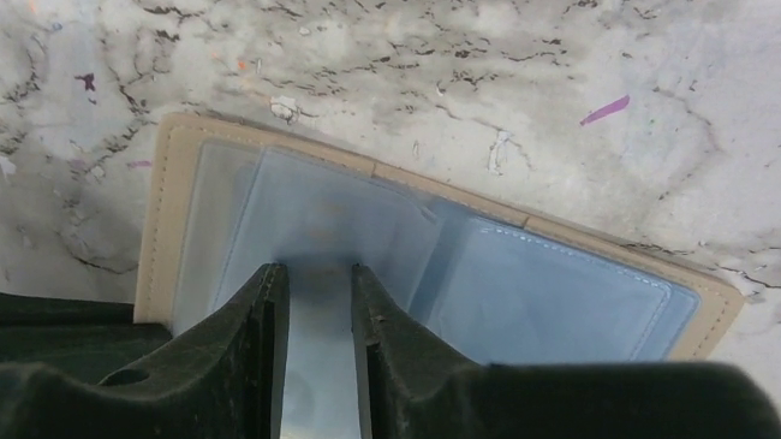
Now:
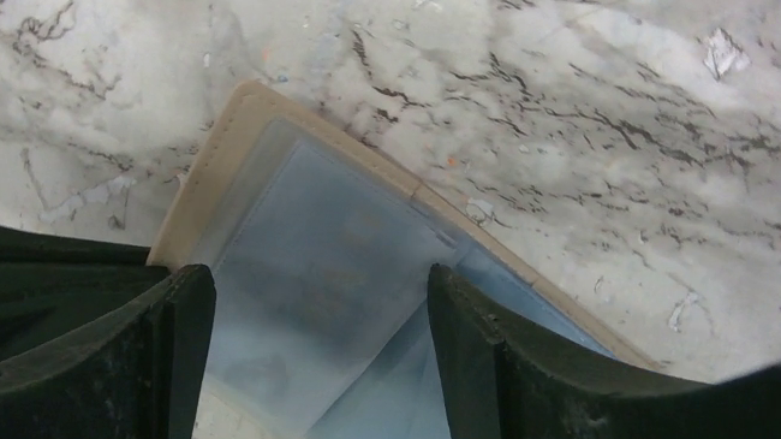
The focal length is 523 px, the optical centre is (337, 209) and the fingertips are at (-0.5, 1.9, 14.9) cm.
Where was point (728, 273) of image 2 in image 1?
[526, 102]
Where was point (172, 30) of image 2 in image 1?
out of view
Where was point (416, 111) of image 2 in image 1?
[192, 22]
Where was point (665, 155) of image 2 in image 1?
out of view
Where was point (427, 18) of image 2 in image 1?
out of view
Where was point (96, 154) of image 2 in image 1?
out of view
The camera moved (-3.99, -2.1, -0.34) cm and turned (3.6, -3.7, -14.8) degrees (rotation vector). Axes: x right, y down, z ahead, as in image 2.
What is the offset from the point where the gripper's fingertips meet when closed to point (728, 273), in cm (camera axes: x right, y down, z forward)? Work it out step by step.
Same point in image 1: (526, 102)
Lens distortion: small
Without the rotation = (526, 102) rotated by (-3.6, 3.7, 14.8) degrees = (581, 190)
Disparity in x = 581 − 728 = -147 px
Pixels from centre = 581 − 337 = 244 px
Depth = (focal length × move right − pixels from centre × move ahead) ÷ disparity = (523 × (-3.99) − 244 × (-0.34)) ÷ (-147) = (-2086.77 − (-82.96)) ÷ (-147) = -2003.81 ÷ (-147) = 13.6 cm
Right of the camera ≈ 10.3 cm
Down from the camera ≈ 1.7 cm
Offset = (right, down, depth) − fingertips = (10.3, 1.7, 13.6) − (-0.5, 1.9, 14.9) = (10.8, -0.2, -1.3) cm
If I closed now, would that point be between the fingertips? no
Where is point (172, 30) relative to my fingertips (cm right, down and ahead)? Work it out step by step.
Same point in image 1: out of view, so can't triangulate
Estimated depth ≈ 17.3 cm
Right of the camera = (x − centre x) × depth ÷ focal length = (172 − 337) × 17.3 ÷ 523 = -5.5 cm
Down from the camera = (y − centre y) × depth ÷ focal length = (30 − 209) × 17.3 ÷ 523 = -5.9 cm
Offset = (right, down, depth) − fingertips = (-5.5, -5.9, 17.3) − (-0.5, 1.9, 14.9) = (-5.0, -7.8, 2.4) cm
If I closed now, would that point be between the fingertips? no
